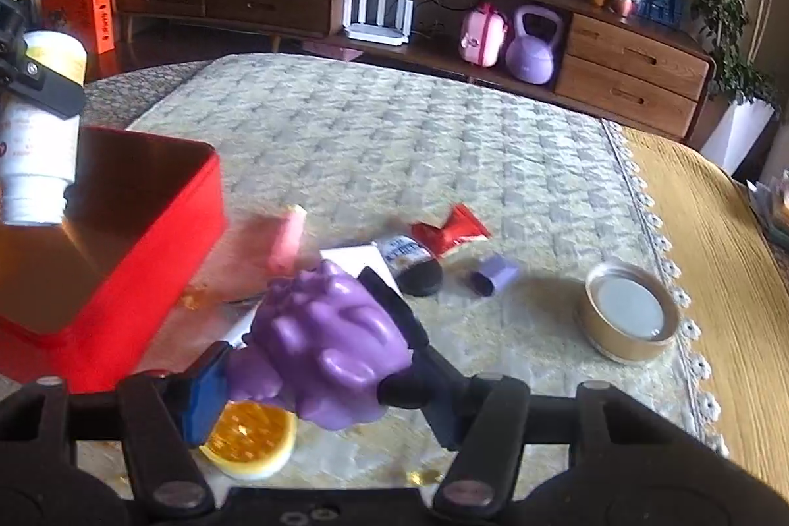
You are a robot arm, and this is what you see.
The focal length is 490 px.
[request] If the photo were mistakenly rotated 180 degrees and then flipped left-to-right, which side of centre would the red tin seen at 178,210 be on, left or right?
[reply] left
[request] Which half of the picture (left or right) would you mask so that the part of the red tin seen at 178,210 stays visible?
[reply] right
